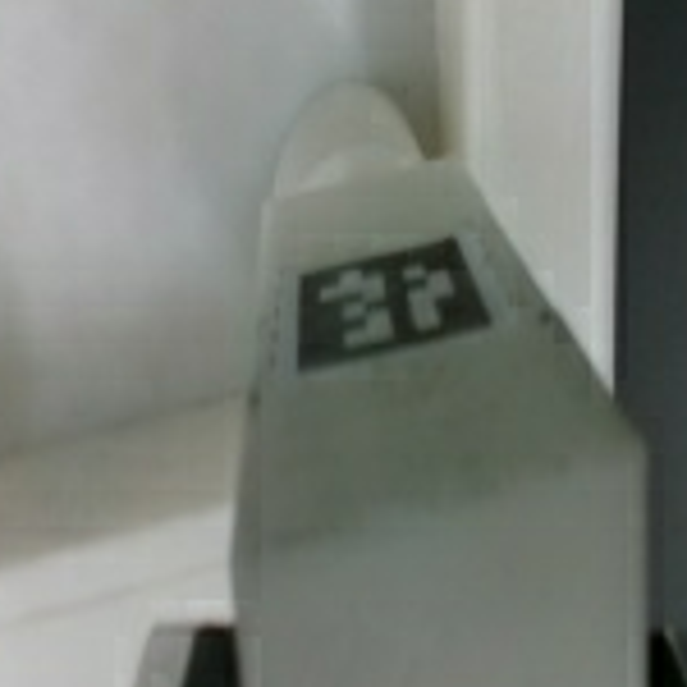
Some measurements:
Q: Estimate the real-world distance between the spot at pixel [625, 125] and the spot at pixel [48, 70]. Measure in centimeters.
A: 12.0 centimeters
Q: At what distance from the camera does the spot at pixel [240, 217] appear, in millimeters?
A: 151 millimeters
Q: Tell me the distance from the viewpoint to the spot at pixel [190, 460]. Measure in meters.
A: 0.149 meters
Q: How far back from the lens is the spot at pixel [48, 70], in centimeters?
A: 14.2 centimeters
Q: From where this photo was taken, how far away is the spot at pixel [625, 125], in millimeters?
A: 156 millimeters
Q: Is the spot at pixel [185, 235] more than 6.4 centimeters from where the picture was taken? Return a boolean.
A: True
